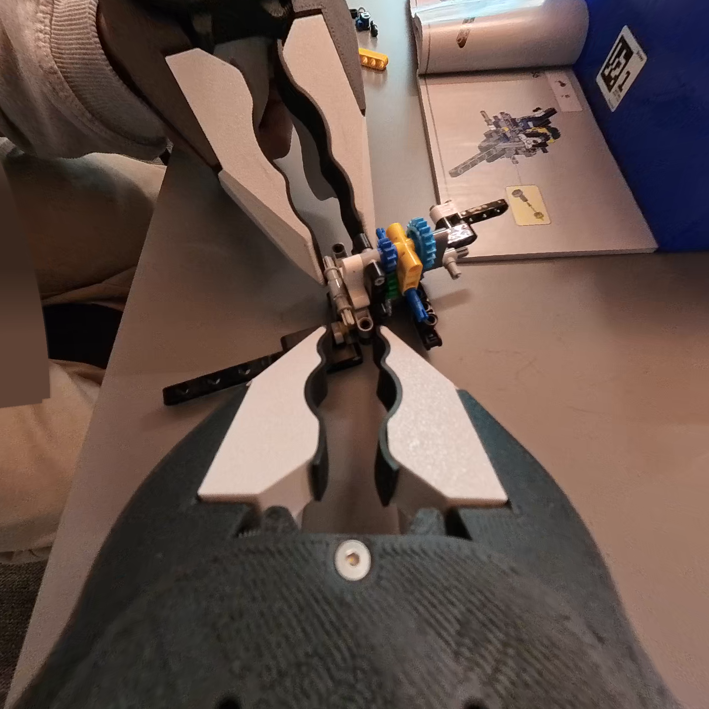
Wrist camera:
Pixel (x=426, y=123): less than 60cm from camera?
yep
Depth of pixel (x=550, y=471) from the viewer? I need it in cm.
Maybe 14.5cm.
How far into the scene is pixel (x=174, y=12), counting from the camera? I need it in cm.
About 11.2cm from the camera.
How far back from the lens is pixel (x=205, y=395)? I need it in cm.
16.4cm from the camera.
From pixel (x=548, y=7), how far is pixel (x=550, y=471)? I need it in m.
I get 0.337m.
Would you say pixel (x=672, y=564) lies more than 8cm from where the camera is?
yep
